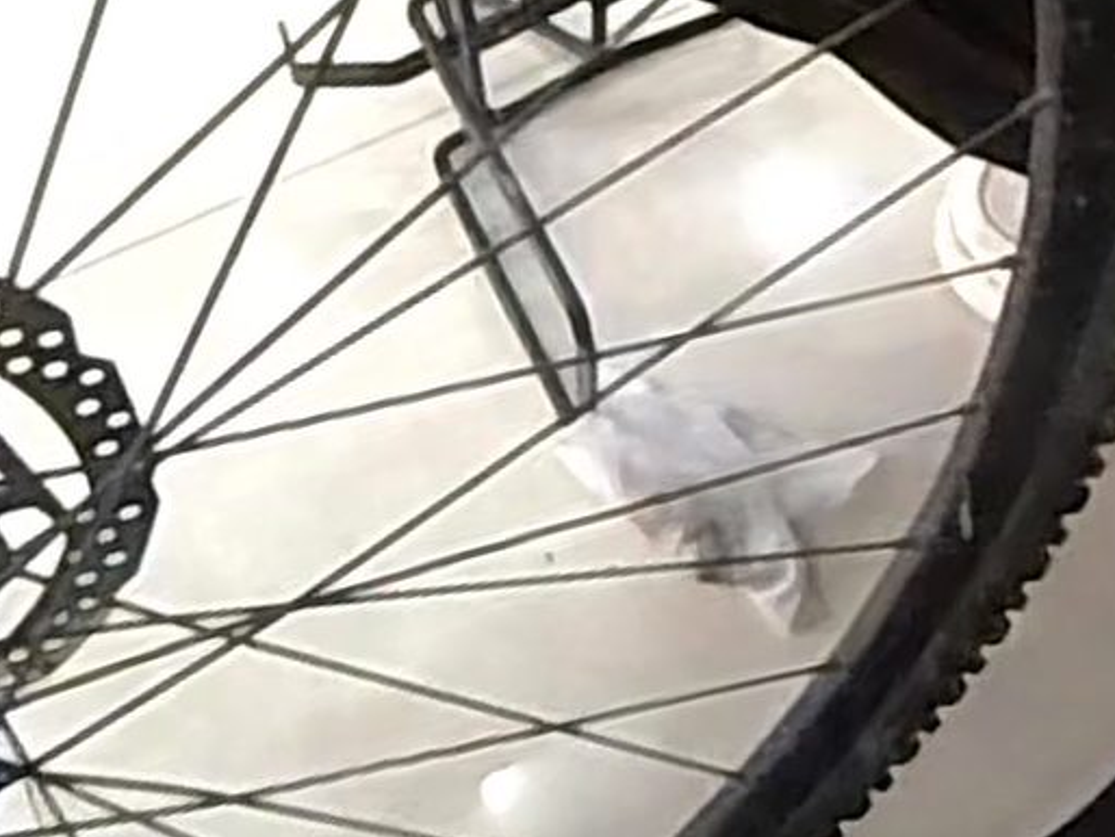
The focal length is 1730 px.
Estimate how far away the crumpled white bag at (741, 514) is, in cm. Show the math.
Edge pixels: (557, 447), (805, 534)
Actual span: about 10.8 cm
Apparent span = sqrt((805 - 557)^2 + (534 - 447)^2) = 263 px
Distance from the camera = focal length * actual span / apparent span = 1730 * 10.8 / 263 = 71.0 cm
